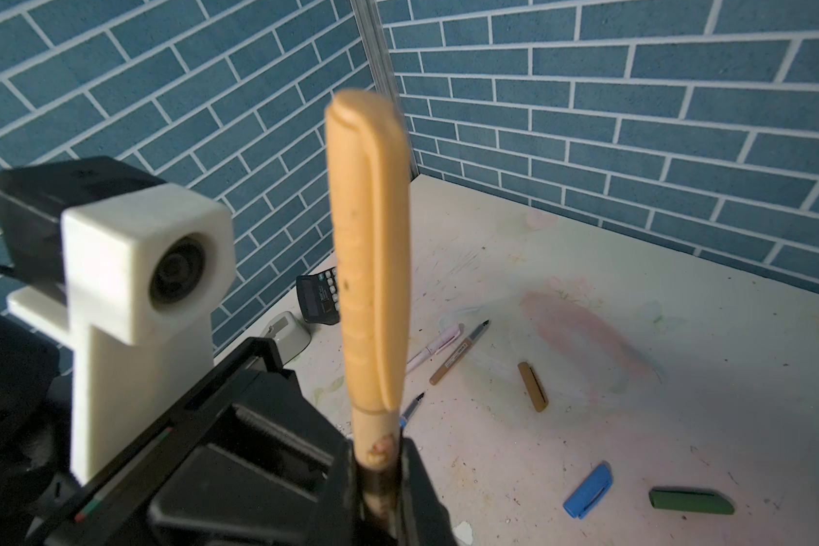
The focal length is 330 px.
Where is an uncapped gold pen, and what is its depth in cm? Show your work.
Position in the image: (458, 354)
Edge pixels: (431, 384), (488, 320)
Size in pixels = √((488 − 431)² + (384 − 320)²) = 86 px
True size ≈ 12.3 cm
Distance = focal length × true size ÷ size in pixels = 330 × 12.3 ÷ 86 = 47.2 cm
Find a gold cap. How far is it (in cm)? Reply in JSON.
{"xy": [533, 387], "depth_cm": 40.3}
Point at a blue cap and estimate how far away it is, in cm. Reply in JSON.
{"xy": [588, 490], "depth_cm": 32.7}
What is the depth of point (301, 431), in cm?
10.8
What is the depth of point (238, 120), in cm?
55.8
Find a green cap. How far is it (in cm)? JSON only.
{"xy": [690, 500], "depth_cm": 30.1}
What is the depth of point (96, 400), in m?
0.085
